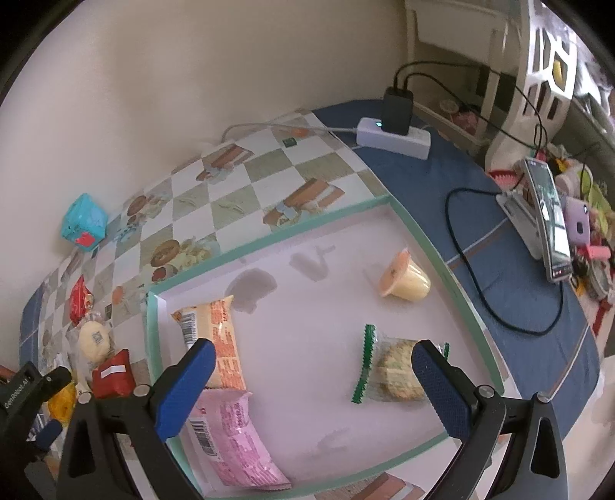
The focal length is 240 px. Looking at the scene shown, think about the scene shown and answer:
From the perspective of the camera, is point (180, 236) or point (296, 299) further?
point (180, 236)

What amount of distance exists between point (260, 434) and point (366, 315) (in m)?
0.147

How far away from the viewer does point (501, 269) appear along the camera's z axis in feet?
0.697

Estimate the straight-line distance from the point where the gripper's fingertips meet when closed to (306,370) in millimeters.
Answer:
84

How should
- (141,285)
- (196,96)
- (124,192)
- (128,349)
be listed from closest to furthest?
(128,349)
(141,285)
(196,96)
(124,192)

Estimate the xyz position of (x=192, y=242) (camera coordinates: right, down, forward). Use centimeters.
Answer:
(-15.7, -3.8, 28.2)

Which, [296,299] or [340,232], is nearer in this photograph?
[296,299]

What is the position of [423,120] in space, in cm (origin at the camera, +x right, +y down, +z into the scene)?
(22.1, -29.9, 36.1)

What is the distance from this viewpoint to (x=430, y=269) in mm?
215

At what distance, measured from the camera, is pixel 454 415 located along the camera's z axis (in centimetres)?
6.1

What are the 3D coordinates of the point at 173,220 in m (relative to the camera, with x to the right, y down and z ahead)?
(-0.210, -0.076, 0.308)

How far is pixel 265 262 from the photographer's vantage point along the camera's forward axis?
0.250 meters

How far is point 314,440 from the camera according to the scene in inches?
6.51

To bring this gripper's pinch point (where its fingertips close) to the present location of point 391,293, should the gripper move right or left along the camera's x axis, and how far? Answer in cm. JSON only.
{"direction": "right", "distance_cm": 6.8}

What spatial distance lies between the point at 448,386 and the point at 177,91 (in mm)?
487

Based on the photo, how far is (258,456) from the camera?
145 millimetres

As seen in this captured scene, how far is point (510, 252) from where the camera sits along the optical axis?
8.67 inches

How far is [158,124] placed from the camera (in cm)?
29.5

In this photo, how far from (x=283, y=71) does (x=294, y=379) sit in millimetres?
482

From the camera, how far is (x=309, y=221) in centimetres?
23.6

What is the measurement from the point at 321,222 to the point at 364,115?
0.997 feet

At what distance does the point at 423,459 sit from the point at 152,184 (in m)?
0.572

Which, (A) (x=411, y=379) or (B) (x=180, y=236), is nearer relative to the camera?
(A) (x=411, y=379)

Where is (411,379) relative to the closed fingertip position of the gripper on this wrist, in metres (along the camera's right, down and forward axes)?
(0.077, 0.048, 0.031)

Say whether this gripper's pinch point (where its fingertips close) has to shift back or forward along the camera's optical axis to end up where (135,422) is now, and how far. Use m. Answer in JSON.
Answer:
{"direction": "back", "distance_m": 0.084}

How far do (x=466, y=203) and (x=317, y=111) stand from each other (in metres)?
0.340

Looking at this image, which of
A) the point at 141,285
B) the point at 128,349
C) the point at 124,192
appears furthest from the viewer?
the point at 124,192
